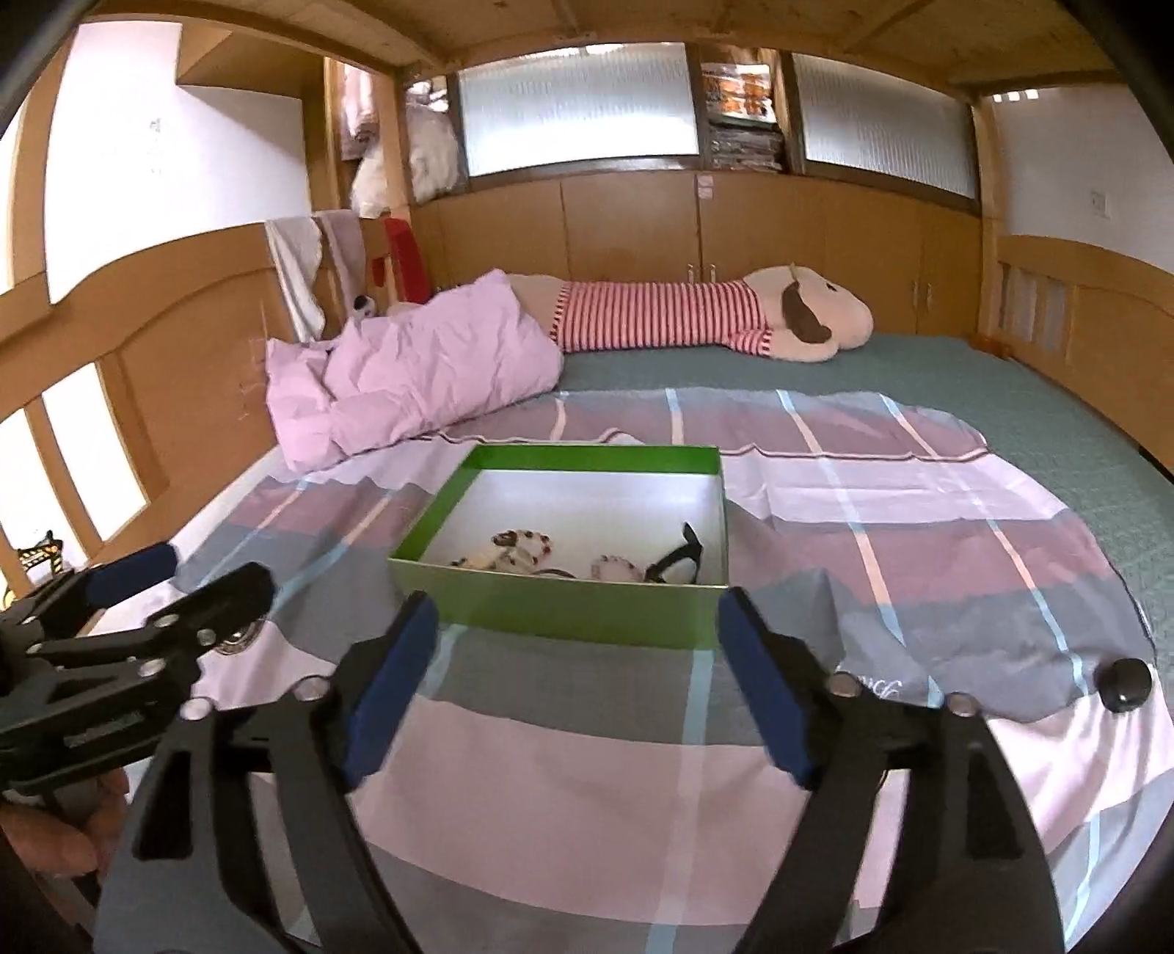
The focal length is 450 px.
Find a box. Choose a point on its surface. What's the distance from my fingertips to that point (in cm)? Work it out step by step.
Where the fingertips would meet: pixel (584, 602), depth ≈ 12.9 cm
Box: pixel (625, 501), depth ≈ 48.9 cm
Ahead = object depth - fingertip depth = 48.9 - 12.9 = 36.0 cm
Right of the fingertips ≈ 4.8 cm
Down from the fingertips ≈ -1.1 cm
Distance = √(ahead² + right² + down²) = √(36.0² + 4.8² + (-1.1)²) = 36.3 cm
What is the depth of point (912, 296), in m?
1.066
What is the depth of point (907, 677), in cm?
24.3
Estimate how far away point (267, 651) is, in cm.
32.4
